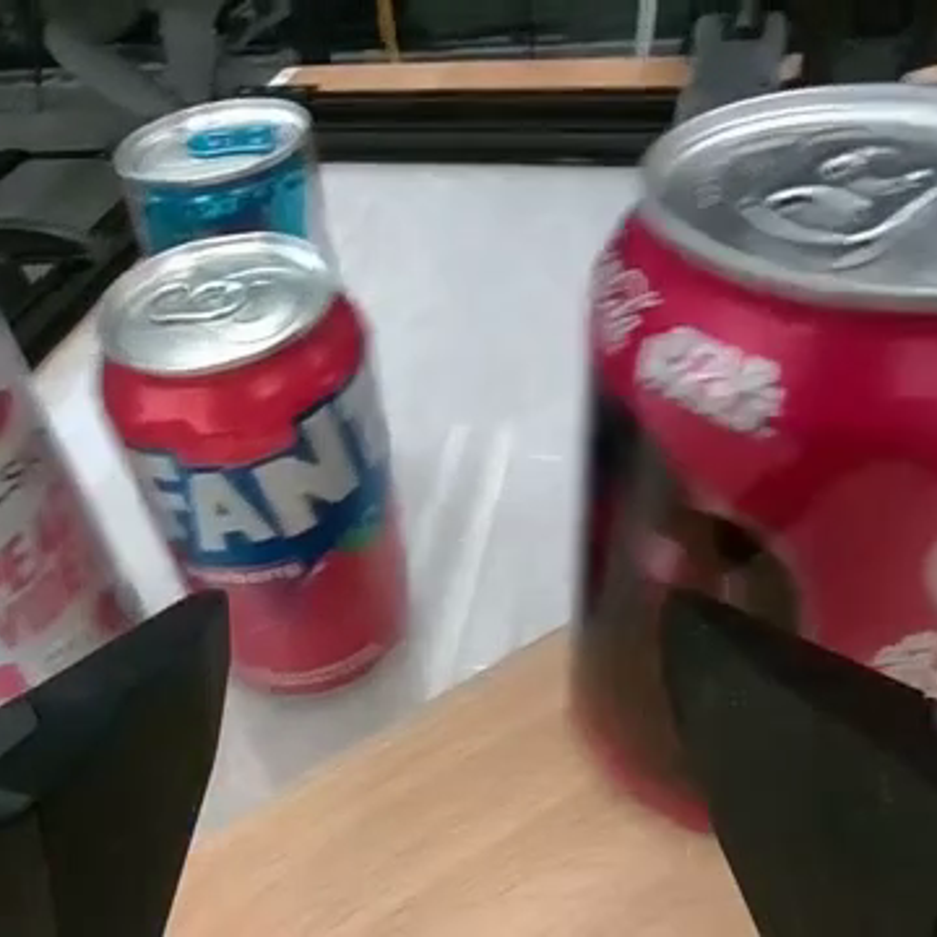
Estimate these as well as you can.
Seen from the camera, does reaching the placed can @ (235, 378) from its right put the hand between the red Coke can @ (878, 342) and the placed can @ (235, 378)?
(A) yes
(B) no
A
Counting pixel columns from the left edge, does the red Coke can @ (878, 342) sit in a higher-numbered column than the placed can @ (235, 378)?
(A) no
(B) yes
B
If the picture were mirrored top-to-bottom, would the blue-topped can @ (217, 167) then sit nearer the top edge than the placed can @ (235, 378)?
(A) yes
(B) no
B
Moving straight at a fixed speed, which of the red Coke can @ (878, 342) or the placed can @ (235, 378) would take the camera more seconds to touch?
(A) the red Coke can
(B) the placed can
B
